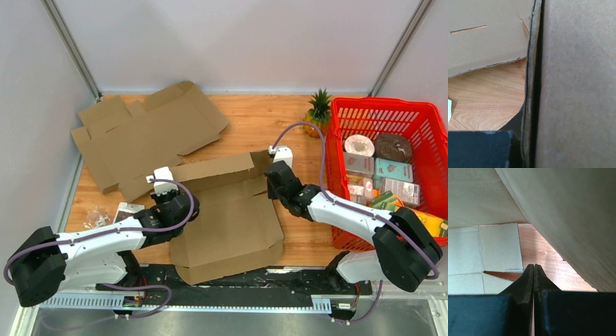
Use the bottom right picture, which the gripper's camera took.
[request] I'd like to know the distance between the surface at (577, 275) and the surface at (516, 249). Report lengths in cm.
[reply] roughly 9.2 cm
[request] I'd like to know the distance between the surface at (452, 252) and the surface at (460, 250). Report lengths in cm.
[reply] roughly 1.2 cm
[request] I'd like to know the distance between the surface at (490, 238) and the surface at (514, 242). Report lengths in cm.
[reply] roughly 3.4 cm
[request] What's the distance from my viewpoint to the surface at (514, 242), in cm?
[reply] About 20.8 cm from the camera.
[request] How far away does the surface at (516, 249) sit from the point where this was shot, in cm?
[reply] It's 20.8 cm away.
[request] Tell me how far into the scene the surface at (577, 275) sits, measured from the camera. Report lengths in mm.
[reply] Looks like 208 mm.
